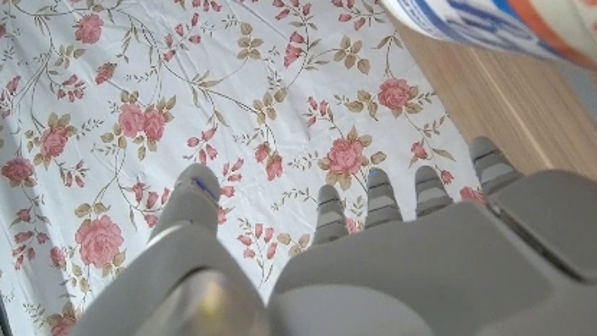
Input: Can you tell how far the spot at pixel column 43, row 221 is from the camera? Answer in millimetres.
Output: 634 mm from the camera.
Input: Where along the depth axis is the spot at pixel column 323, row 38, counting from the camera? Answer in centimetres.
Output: Its depth is about 52.6 cm.
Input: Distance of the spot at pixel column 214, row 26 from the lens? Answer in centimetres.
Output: 57.1 cm or so.
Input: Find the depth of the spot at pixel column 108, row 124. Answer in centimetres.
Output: 60.1 cm, roughly.
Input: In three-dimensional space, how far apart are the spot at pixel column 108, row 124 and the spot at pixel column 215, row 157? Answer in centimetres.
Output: Estimated: 22.5 cm.
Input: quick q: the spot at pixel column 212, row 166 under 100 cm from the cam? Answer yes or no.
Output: yes
